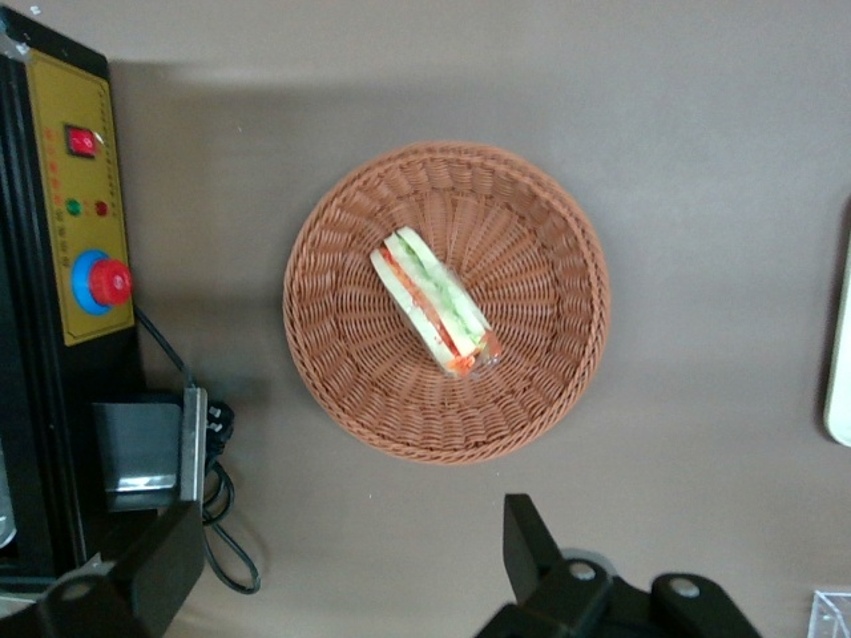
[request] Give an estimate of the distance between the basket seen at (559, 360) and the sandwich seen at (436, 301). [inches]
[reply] 5.8 in
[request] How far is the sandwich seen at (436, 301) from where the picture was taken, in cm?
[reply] 41.9 cm
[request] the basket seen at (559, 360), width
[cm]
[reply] 29.1 cm
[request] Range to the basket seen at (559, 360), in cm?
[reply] 49.1 cm
